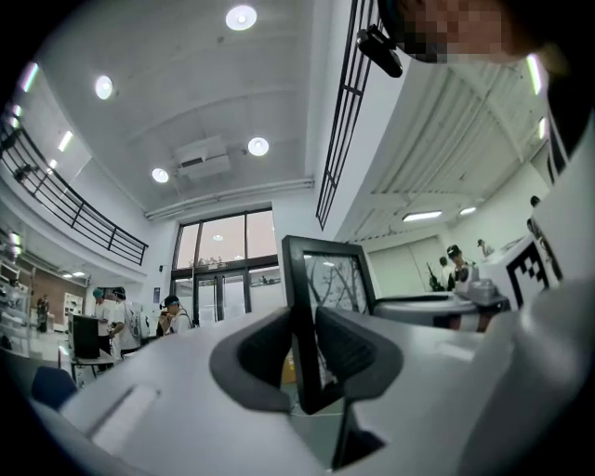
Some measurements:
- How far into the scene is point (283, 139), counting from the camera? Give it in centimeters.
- 398.9 centimeters.
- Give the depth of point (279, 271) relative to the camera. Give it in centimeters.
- It's roughly 380.6 centimeters from the lens.
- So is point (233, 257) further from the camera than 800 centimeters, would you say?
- No.
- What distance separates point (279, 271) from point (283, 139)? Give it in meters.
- Roughly 4.098 meters in a straight line.
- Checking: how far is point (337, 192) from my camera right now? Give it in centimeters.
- 207.2 centimeters or so.
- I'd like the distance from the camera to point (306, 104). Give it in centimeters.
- I'd say 268.7 centimeters.
